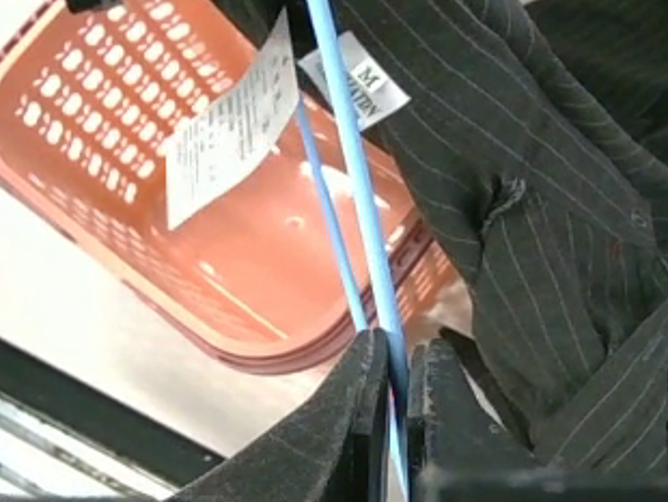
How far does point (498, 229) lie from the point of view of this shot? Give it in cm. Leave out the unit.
34.2
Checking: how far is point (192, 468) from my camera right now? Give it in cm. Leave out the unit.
61.8
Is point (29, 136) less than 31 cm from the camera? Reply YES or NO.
NO
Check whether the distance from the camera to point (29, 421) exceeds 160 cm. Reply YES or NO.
NO
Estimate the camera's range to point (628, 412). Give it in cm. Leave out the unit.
37.0
